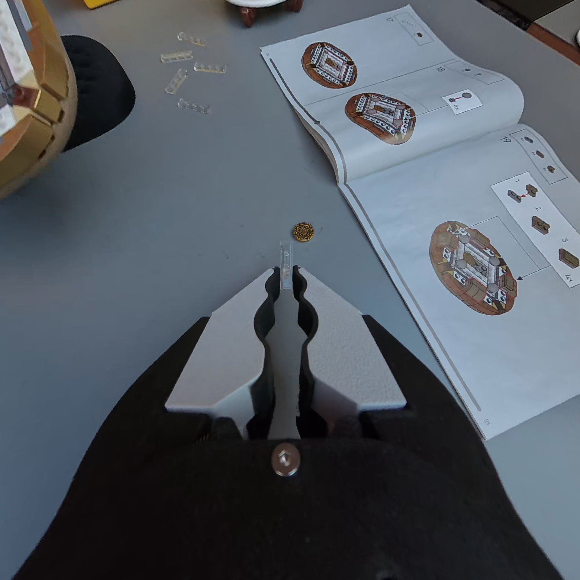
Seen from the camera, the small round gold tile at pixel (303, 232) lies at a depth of 19 centimeters.
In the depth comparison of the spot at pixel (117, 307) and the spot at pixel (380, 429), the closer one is the spot at pixel (380, 429).
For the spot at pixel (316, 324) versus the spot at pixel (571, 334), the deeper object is the spot at pixel (571, 334).
